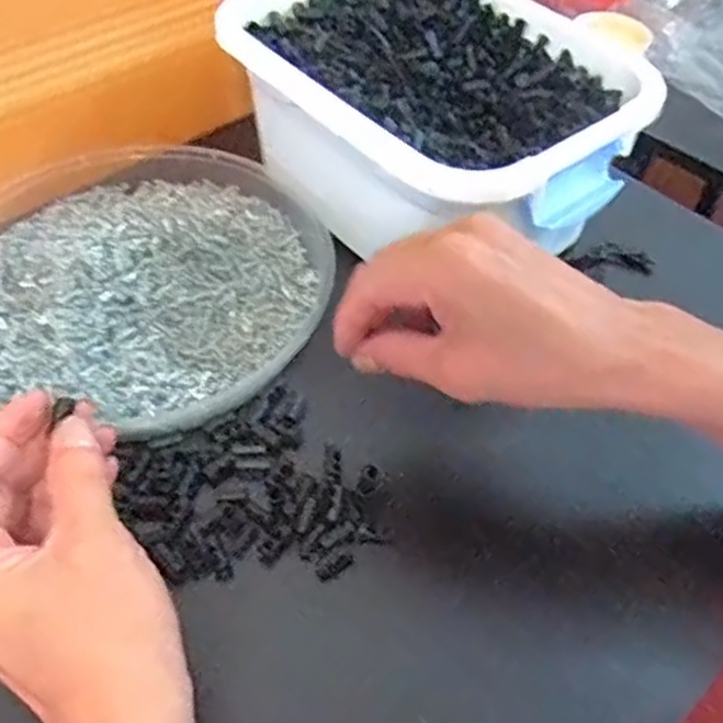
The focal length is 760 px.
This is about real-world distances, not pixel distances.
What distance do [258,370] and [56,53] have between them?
0.881 ft

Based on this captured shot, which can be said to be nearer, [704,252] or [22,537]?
[22,537]

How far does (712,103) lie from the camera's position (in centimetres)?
63.0

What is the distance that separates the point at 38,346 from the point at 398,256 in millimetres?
233

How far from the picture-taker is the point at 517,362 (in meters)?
0.306

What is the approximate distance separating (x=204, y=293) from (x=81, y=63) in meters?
0.201

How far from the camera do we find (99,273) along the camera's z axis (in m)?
0.444

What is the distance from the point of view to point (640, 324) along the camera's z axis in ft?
1.036

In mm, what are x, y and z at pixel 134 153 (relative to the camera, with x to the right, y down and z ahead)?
(-156, -143, 524)

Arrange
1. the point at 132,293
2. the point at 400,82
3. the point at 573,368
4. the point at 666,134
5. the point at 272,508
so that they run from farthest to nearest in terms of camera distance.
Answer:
the point at 666,134 → the point at 400,82 → the point at 132,293 → the point at 272,508 → the point at 573,368

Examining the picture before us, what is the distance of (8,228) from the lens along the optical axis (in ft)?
1.639

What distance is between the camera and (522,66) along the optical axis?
499 mm

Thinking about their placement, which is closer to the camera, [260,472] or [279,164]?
[260,472]

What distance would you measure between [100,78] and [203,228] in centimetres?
15.8

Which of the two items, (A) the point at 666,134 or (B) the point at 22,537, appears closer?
(B) the point at 22,537

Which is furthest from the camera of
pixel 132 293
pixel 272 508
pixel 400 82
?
pixel 400 82

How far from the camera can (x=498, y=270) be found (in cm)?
30.4

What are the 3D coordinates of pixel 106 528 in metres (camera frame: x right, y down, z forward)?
(-0.097, 0.064, 0.295)

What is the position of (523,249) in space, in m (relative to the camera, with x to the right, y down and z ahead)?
(0.069, -0.048, 0.320)

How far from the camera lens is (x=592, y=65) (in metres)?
0.473

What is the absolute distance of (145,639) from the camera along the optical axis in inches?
11.01

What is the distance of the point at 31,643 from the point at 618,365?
0.240 metres

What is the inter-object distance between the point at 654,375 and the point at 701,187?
375 mm
